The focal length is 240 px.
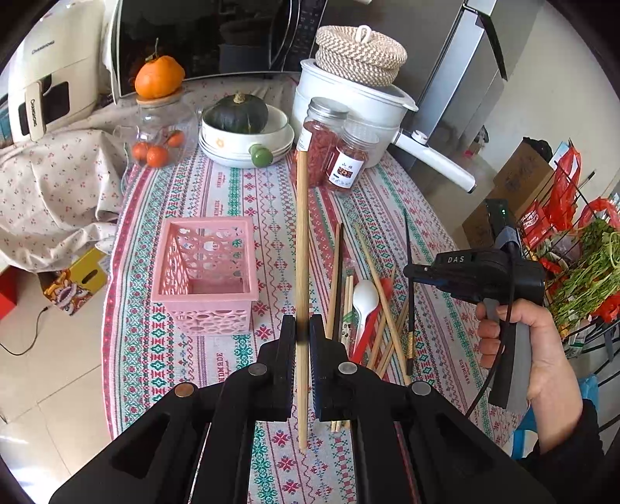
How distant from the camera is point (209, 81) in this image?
37.9 centimetres

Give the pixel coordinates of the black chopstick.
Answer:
(410, 282)

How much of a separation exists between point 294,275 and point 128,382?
23.3 centimetres

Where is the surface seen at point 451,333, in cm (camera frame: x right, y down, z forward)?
(22.1, 10.8, 29.3)

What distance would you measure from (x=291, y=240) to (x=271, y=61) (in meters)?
0.449

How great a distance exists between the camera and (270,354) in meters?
0.094

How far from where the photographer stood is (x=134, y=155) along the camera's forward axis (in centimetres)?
31.9

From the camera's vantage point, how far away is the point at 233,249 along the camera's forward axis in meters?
0.219

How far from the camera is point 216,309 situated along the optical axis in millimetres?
172

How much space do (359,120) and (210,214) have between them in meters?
0.286

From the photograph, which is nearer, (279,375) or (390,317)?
(279,375)

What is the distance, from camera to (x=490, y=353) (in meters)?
0.171

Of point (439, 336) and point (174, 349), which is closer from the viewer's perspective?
point (174, 349)

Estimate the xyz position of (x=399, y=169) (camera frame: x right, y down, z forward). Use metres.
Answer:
(0.237, -0.226, 0.521)

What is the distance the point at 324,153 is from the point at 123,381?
400 millimetres

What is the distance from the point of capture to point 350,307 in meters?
0.278

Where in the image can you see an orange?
[159,77]

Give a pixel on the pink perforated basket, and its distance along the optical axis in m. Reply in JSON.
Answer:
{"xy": [205, 271], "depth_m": 0.240}

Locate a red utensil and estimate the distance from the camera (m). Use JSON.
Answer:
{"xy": [368, 322], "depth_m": 0.268}

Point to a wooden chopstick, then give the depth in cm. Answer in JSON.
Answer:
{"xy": [301, 240], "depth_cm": 13.8}

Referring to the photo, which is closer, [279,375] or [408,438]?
[408,438]

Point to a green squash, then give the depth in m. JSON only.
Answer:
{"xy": [244, 128], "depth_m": 0.327}

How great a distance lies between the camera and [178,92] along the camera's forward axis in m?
0.270
